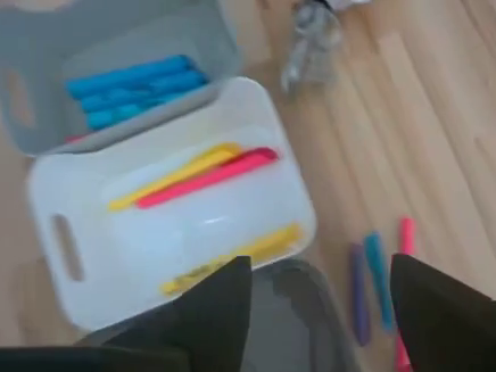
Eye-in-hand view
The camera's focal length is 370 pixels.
- To shift a digital zoom from framing the blue marker @ 373,242 to framing the yellow marker @ 224,151, which horizontal direction must the view pan in the image, right or left? Format: JSON
- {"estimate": "left"}
- Would pushing the yellow marker @ 224,151 to the right, as seen from the camera, move it toward the blue marker @ 373,242? Format: JSON
- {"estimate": "yes"}
- Sweeping a ruler's edge top-to-bottom across the picture, which object does it meet first, the yellow marker @ 224,151 or the blue marker @ 373,242? Format: JSON
- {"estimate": "the yellow marker"}
